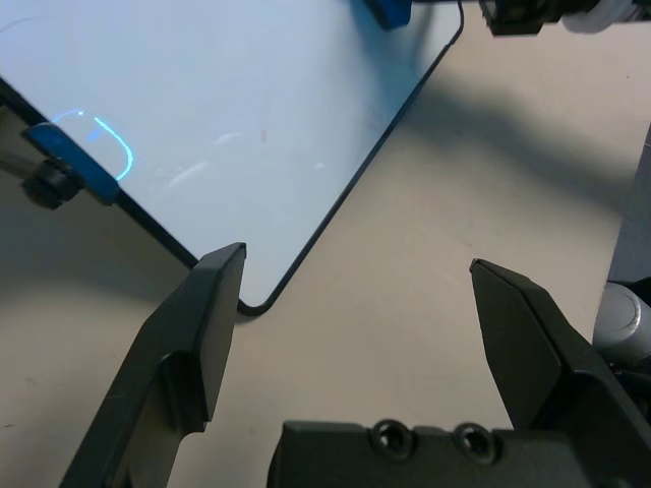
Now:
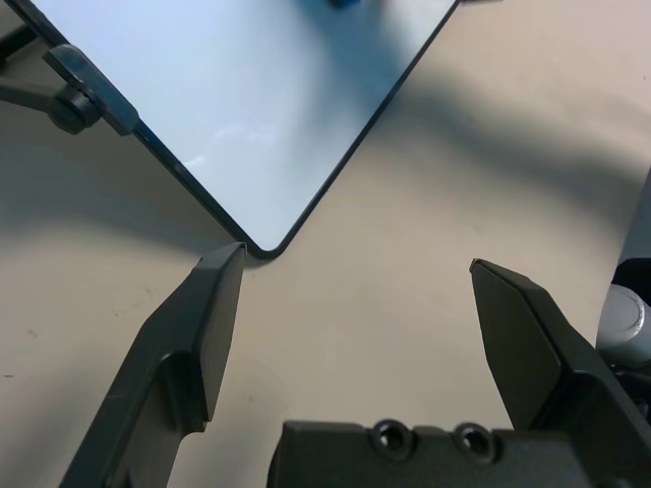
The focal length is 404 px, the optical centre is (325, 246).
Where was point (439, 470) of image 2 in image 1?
on the gripper
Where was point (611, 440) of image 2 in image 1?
on the gripper
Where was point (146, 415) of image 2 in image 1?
on the gripper
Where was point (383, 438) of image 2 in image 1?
on the gripper
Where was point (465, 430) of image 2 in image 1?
on the gripper
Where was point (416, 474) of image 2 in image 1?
on the gripper
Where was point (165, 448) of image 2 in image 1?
on the gripper
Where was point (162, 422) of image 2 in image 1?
on the gripper
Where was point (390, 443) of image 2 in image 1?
on the gripper
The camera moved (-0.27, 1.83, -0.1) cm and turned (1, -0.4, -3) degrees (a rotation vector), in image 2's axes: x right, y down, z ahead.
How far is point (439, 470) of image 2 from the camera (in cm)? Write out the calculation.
Match in image 1: it moves with the camera, so can't triangulate
Depth by eye: about 5.5 cm
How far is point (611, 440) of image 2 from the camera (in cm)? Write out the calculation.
Match in image 1: it moves with the camera, so can't triangulate
Depth by eye: about 7.2 cm
